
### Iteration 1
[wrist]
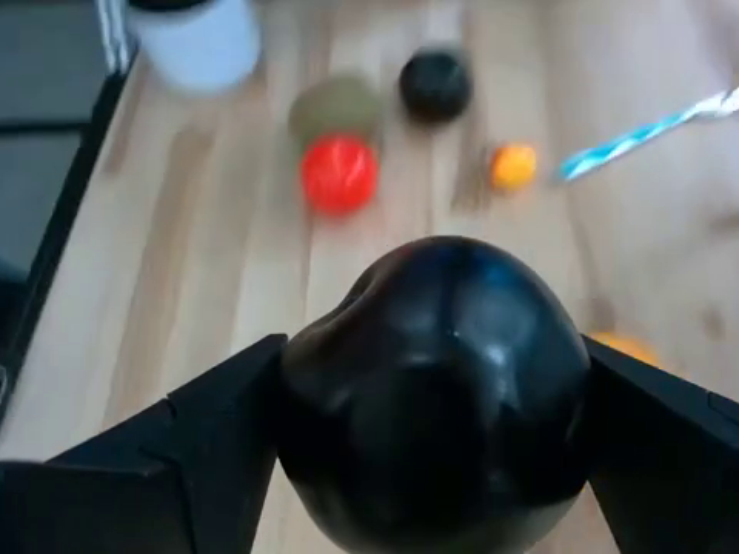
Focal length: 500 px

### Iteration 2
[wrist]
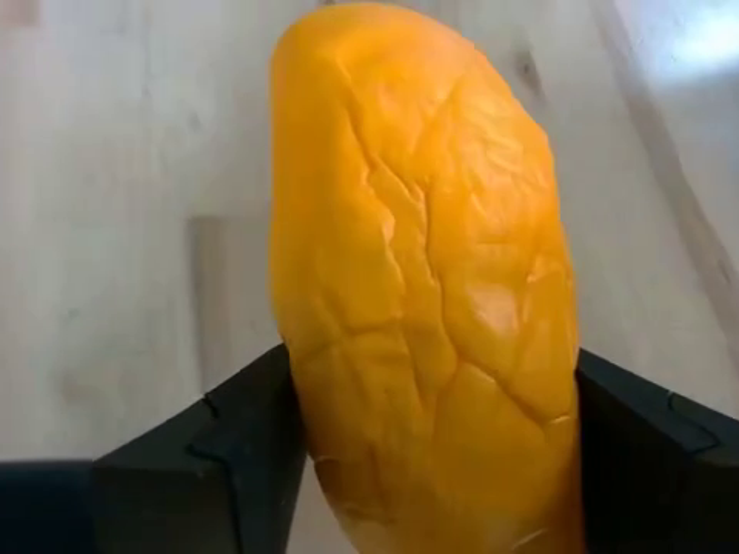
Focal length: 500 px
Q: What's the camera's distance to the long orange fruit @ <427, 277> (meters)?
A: 0.07
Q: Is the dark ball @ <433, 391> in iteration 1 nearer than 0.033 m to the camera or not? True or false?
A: False.
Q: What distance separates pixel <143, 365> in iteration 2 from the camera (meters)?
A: 0.14
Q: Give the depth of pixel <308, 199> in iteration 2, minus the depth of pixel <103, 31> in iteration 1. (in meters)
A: -0.37
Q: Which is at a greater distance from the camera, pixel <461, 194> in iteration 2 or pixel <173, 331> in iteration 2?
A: pixel <173, 331> in iteration 2
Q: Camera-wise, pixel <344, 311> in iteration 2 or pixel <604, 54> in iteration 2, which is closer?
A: pixel <344, 311> in iteration 2
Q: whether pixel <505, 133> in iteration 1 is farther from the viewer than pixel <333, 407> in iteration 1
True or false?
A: True.
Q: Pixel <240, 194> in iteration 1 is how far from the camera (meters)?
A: 0.38
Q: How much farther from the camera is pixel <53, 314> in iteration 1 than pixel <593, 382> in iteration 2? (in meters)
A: 0.27
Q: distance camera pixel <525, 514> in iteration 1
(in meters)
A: 0.08
